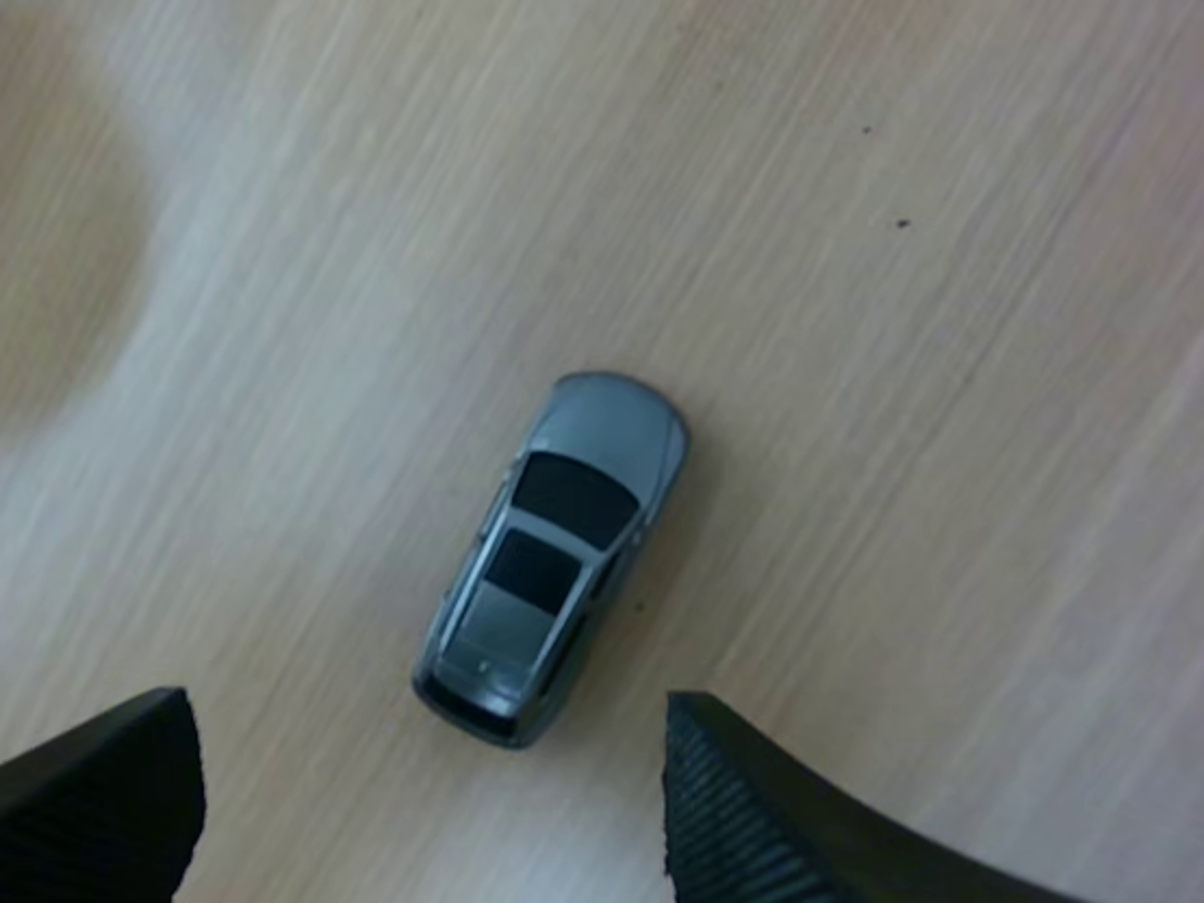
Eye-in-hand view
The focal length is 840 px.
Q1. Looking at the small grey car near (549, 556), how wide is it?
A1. I'd say 2.5 centimetres.

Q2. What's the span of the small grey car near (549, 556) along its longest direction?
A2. About 6.4 centimetres.

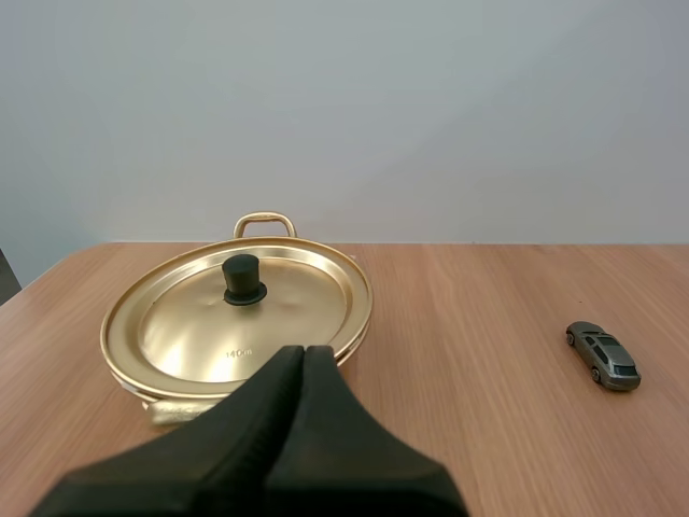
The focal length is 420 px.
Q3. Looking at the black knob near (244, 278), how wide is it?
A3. I'd say 2.0 centimetres.

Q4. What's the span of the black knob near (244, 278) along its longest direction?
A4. About 3.2 centimetres.

